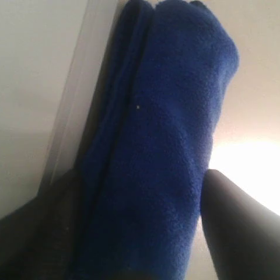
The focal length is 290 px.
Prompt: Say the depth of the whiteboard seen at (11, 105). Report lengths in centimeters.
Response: Roughly 11 centimeters.

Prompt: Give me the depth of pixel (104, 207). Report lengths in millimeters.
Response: Roughly 126 millimeters.

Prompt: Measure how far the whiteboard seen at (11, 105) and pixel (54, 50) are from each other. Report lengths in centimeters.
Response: Roughly 3 centimeters.

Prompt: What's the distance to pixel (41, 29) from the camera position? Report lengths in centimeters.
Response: Roughly 12 centimeters.

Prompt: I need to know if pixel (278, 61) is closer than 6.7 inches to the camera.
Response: No.

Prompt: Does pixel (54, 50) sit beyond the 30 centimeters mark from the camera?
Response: No.

